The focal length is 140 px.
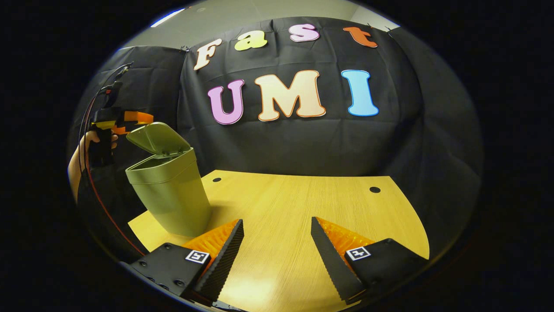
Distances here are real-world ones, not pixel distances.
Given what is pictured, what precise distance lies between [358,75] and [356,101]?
17.3cm

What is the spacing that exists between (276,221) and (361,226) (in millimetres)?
271

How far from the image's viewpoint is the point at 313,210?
0.445m

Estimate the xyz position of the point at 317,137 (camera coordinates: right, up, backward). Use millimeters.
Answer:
(201, 105, -686)

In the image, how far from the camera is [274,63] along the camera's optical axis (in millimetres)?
651

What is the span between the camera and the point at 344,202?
0.460 m

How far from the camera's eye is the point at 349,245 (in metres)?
0.078

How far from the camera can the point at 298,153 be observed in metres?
0.740

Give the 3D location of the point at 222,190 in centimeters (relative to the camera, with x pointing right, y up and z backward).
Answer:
(-26.4, -18.6, -64.3)

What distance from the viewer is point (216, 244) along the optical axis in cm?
8.4

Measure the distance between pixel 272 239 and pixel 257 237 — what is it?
47 millimetres

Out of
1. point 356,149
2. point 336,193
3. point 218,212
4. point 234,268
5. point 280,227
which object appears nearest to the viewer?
point 234,268

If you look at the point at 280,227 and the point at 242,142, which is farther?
the point at 242,142

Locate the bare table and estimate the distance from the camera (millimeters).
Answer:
(302, 204), 490 millimeters

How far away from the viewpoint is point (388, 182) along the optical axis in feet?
1.740

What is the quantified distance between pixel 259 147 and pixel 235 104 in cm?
33.0

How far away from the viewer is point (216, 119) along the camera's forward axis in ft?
2.794

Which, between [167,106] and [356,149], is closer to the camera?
[356,149]
